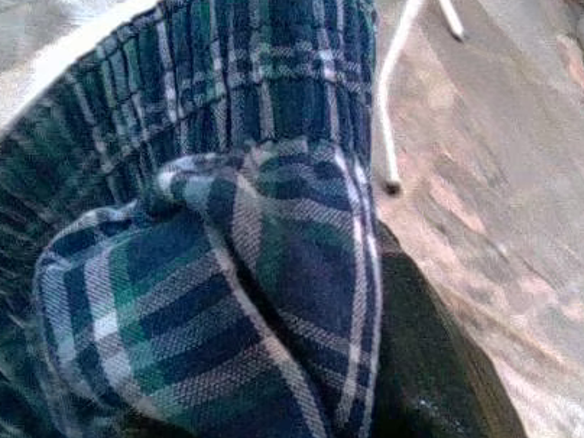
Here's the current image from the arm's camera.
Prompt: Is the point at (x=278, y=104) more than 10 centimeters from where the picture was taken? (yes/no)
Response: no

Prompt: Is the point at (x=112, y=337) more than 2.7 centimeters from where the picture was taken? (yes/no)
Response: yes

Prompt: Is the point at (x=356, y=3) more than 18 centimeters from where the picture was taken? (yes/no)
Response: no

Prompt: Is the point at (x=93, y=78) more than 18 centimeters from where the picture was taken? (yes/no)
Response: no

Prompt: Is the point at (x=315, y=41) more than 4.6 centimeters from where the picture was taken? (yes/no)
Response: yes

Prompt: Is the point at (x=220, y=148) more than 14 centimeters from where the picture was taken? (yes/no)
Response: no

